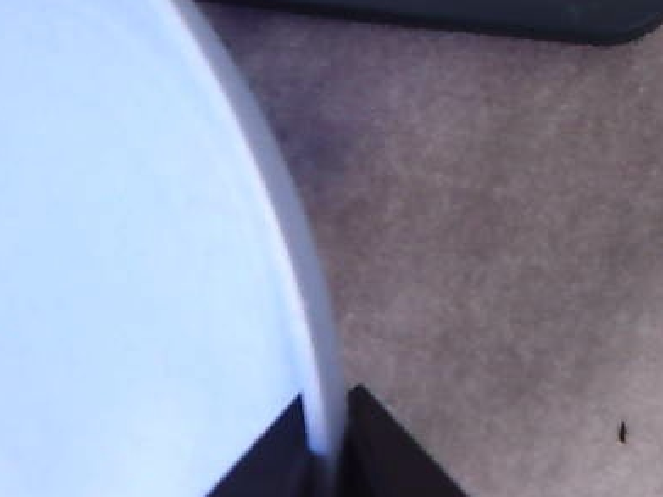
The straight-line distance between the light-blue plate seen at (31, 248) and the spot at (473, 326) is 14 cm.
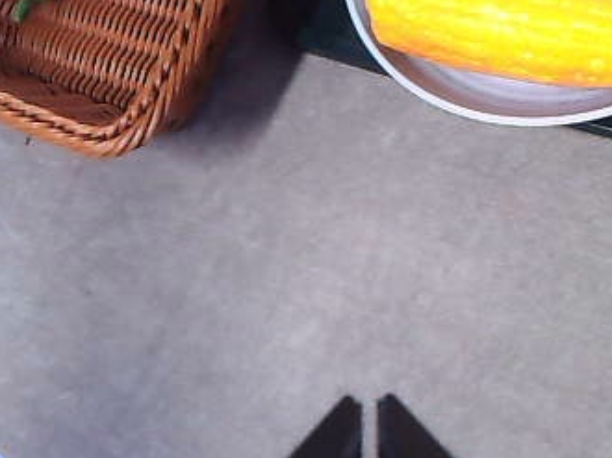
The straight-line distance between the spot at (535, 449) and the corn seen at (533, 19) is 17 cm.
